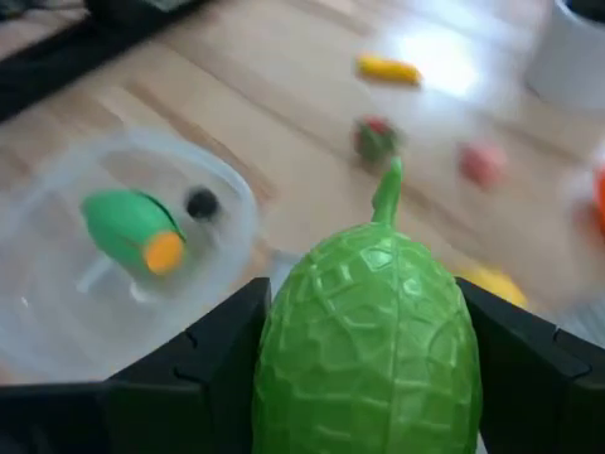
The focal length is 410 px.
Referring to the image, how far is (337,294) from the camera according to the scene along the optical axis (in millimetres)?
73

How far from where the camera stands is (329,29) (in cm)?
46.2

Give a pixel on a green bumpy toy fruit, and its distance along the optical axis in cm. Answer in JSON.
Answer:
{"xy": [367, 341], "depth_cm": 6.6}

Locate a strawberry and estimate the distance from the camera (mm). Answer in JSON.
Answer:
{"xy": [376, 139], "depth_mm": 318}

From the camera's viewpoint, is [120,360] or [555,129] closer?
[120,360]

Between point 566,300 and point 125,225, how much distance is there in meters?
0.29

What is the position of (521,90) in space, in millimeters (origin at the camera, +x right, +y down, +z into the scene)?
(203, -127, 368)

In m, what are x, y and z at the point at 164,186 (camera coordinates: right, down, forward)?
(-0.117, -0.035, 0.359)

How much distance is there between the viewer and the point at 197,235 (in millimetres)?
323

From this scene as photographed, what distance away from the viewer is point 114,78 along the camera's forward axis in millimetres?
460

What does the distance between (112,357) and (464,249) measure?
0.817 ft

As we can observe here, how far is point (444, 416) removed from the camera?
6.4 centimetres

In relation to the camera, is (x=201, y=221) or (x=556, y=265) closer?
(x=556, y=265)

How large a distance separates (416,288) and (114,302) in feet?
0.91

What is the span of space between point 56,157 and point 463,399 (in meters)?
0.43

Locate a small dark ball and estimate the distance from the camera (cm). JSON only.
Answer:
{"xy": [199, 201], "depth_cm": 31.1}

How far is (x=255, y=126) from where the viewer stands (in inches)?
15.23

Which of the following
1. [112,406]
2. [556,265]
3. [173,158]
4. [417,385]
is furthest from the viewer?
[173,158]

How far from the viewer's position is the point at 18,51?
0.48m

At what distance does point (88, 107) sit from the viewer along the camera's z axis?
437mm
